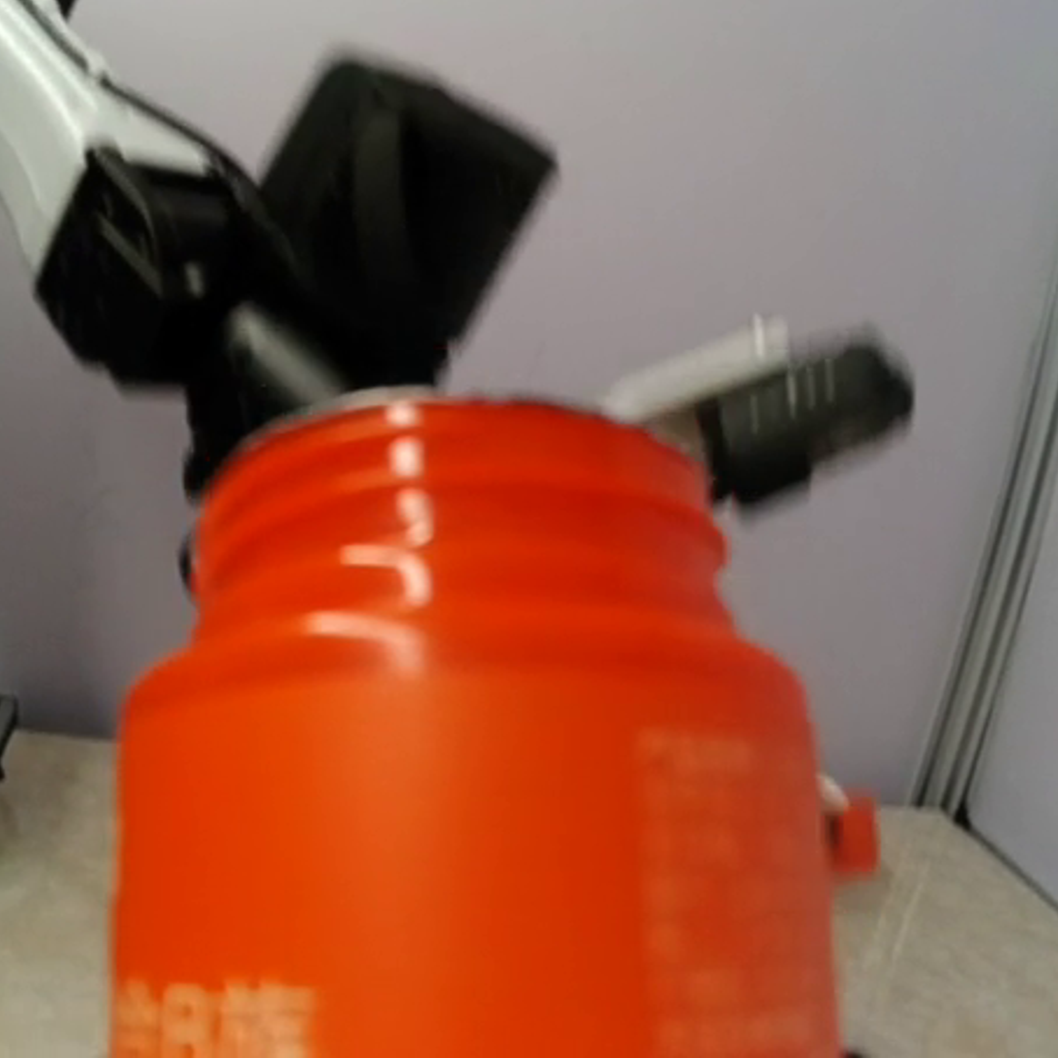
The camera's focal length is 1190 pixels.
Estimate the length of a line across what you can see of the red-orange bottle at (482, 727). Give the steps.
Real span ≈ 4.5 cm
Edges: (124, 727), (807, 727)
Apparent span = 807 - 124 = 683 px
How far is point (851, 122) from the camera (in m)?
0.81
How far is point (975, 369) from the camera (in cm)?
88.2
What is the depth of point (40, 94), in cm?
38.4
